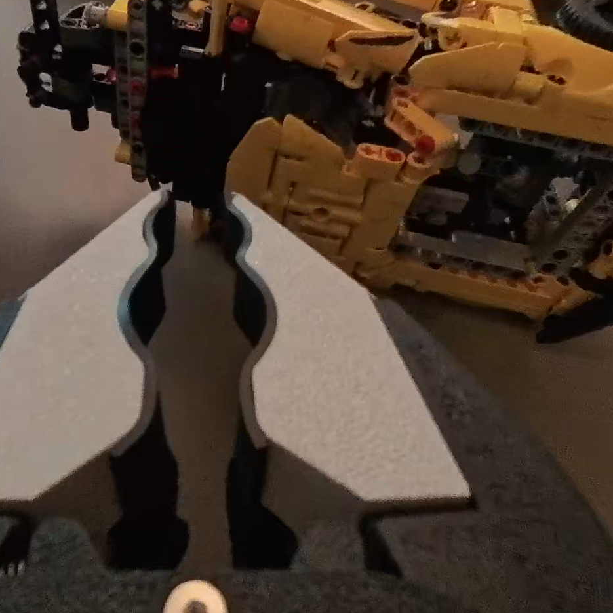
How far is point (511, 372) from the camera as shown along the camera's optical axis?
246 millimetres

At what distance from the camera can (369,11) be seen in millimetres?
170

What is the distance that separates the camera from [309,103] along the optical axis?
0.572 feet

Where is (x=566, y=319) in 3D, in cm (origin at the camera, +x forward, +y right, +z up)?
(24.4, 10.2, -0.3)

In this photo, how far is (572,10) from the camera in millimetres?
174

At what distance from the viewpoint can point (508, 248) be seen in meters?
0.224

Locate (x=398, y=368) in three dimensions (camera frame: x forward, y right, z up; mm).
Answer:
(87, 13, -9)

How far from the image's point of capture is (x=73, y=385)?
7.5cm

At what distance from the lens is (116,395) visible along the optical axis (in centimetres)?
7.5

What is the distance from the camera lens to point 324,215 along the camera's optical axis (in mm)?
197

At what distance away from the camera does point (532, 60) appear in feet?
0.539
